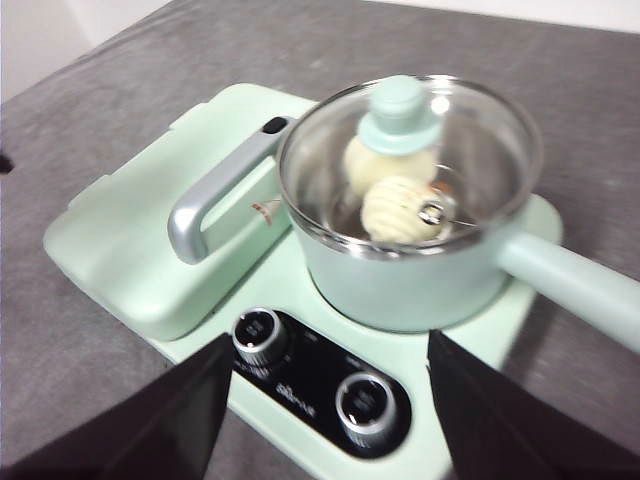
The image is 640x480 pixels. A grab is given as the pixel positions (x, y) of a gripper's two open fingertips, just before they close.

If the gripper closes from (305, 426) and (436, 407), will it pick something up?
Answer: Yes

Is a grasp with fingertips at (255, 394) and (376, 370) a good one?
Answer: No

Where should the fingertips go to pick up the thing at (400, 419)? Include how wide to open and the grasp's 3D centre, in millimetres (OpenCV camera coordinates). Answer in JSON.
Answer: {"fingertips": [[320, 422], [419, 404]], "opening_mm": 58, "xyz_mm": [24, 101, 261]}

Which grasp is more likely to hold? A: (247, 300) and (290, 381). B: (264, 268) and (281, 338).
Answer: A

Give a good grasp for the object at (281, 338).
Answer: [[251, 305], [269, 382]]

